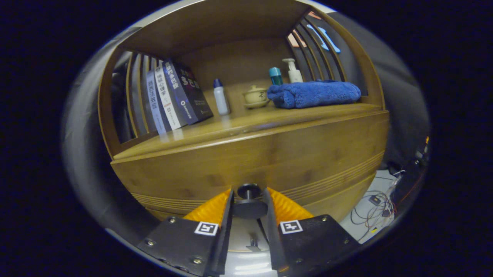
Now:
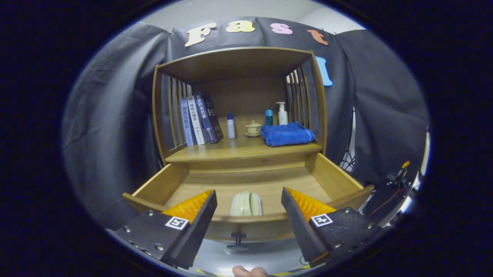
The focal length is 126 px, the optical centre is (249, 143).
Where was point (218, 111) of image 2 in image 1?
[203, 83]
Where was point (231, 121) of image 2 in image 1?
[219, 89]
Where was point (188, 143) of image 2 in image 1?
[159, 131]
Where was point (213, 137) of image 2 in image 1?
[192, 114]
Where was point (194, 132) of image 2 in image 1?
[164, 111]
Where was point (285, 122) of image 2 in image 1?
[301, 85]
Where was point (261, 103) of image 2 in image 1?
[260, 68]
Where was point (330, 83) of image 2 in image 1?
[337, 49]
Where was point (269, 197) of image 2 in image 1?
hidden
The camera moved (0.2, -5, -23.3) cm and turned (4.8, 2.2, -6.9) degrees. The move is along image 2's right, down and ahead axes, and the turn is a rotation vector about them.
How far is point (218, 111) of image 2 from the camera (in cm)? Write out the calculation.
Same point in image 1: (203, 83)
Lens distortion: too large to triangulate
Estimated depth: about 67.0 cm
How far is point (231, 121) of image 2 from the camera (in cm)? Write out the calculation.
Same point in image 1: (219, 89)
Lens distortion: too large to triangulate
Estimated depth: about 59.9 cm
